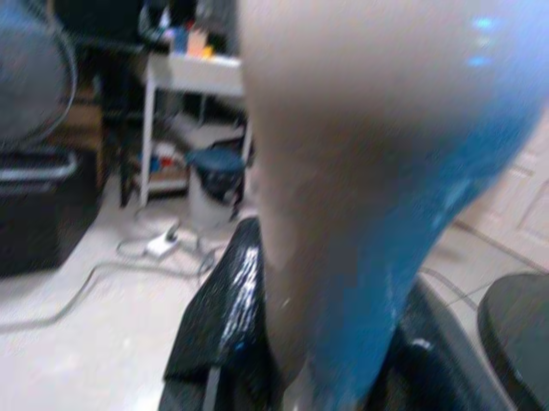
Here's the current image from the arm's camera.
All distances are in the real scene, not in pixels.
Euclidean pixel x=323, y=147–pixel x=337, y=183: 5 mm
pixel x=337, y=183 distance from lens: 48 mm
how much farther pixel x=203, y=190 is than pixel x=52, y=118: 374 mm
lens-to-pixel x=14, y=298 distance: 921 mm
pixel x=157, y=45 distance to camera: 1135 mm
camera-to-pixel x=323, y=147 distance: 47 mm
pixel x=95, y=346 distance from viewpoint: 870 mm
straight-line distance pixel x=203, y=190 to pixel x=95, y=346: 627 mm
